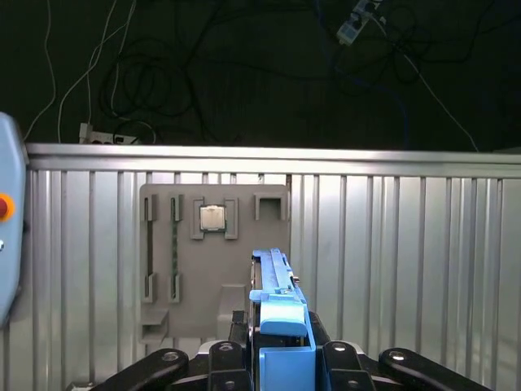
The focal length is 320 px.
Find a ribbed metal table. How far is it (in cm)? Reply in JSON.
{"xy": [408, 243], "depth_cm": 47.5}
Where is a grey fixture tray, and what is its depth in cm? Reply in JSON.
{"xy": [213, 261], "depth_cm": 45.2}
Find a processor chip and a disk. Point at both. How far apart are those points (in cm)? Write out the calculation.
Processor chip: pixel (213, 217), depth ≈ 43.9 cm
Disk: pixel (278, 302), depth ≈ 13.5 cm
Gap across the image ≈ 7.4 cm
Depth gap = 43.9 - 13.5 = 30.4 cm
Distance = sqrt(gap across the image^2 + depth gap^2) = sqrt(7.4^2 + 30.4^2) = 31.3 cm
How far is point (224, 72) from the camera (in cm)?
127.9
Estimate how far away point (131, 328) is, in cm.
45.9
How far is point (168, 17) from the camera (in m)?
1.261
